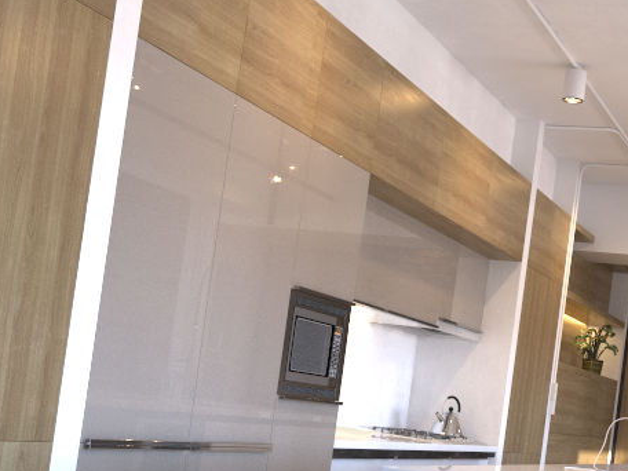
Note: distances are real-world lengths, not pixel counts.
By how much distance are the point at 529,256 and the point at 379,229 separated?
6.61 feet

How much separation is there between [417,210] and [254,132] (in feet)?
6.25

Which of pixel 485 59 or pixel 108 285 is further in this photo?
pixel 485 59

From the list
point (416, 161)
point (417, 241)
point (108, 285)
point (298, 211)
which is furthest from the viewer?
point (417, 241)

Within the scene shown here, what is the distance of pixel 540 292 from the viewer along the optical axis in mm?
7857

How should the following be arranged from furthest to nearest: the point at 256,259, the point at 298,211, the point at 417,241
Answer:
the point at 417,241 → the point at 298,211 → the point at 256,259

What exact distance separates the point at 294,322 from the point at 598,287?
6.13 m

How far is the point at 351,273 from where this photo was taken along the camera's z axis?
16.5 ft

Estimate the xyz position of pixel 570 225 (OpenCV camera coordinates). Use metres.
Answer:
(1.77, -0.07, 8.45)

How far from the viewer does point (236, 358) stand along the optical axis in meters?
4.18

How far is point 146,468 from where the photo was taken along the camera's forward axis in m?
3.70

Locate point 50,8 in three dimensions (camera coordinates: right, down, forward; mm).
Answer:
(-668, -570, 3159)

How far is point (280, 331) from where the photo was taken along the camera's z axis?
447cm

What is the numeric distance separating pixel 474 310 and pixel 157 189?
3921 mm

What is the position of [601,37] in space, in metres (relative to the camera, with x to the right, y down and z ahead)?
(1.34, -0.92, 5.79)

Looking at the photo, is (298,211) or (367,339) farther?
(367,339)

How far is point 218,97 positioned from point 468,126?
3.02 meters

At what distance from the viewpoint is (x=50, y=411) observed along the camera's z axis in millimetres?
3250

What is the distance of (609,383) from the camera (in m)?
10.2

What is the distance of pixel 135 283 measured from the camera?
3588 millimetres

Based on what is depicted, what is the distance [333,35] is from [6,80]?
1.92 meters

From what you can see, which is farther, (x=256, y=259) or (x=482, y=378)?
(x=482, y=378)

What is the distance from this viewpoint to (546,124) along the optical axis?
760cm
